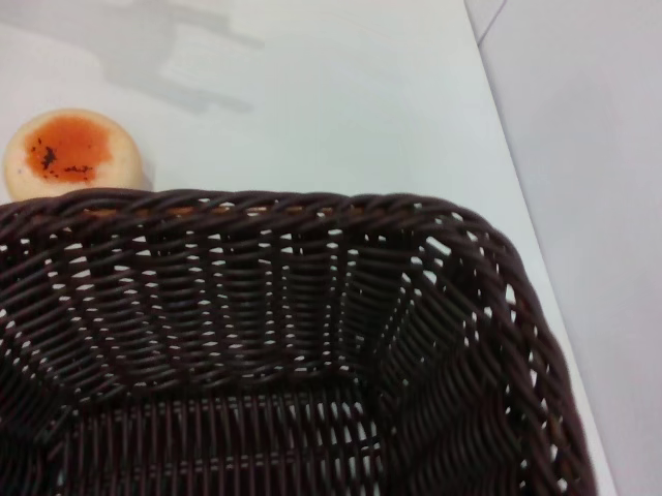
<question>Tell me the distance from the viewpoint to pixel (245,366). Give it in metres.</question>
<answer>In this image, the depth of pixel (245,366) is roughly 0.311m.</answer>
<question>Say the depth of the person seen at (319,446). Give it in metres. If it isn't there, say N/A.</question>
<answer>N/A</answer>
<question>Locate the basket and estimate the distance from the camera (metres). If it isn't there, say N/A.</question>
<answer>(291,342), 0.305m</answer>
